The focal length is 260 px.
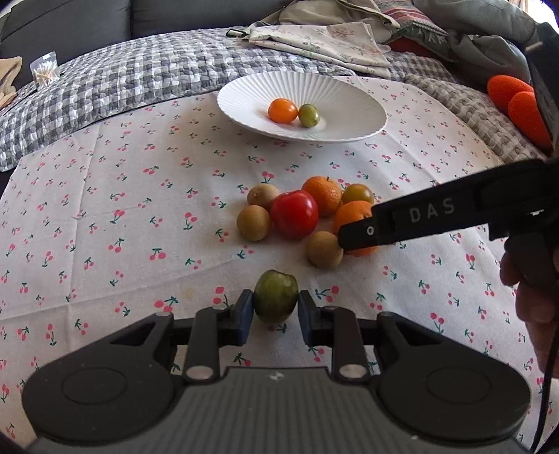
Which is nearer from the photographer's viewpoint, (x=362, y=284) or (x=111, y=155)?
(x=362, y=284)

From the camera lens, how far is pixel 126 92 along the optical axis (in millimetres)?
325

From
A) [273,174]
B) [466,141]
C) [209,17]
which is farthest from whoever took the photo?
[209,17]

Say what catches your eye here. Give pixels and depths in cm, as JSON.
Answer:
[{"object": "grey checked quilt", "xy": [139, 77], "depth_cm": 33.3}, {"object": "green plum", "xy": [275, 300], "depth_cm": 14.2}, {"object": "red tomato", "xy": [294, 214], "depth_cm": 19.6}]

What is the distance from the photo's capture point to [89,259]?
0.616ft

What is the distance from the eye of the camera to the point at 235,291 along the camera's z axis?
18.4cm

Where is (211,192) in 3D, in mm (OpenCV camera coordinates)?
(-61, -40, 238)

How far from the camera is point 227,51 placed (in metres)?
0.390

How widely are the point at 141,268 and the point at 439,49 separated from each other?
2.943 ft

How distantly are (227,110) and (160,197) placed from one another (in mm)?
123

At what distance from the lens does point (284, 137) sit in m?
0.231

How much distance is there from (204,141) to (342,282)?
221 mm

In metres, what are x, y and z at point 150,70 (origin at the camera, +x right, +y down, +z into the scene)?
(-0.213, -0.278, 0.337)

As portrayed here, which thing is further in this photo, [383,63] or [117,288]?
[383,63]

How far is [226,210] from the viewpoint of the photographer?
8.92 inches

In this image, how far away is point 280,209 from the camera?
0.649ft

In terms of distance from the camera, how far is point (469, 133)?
1.146 ft

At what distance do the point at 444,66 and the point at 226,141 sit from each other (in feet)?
2.479
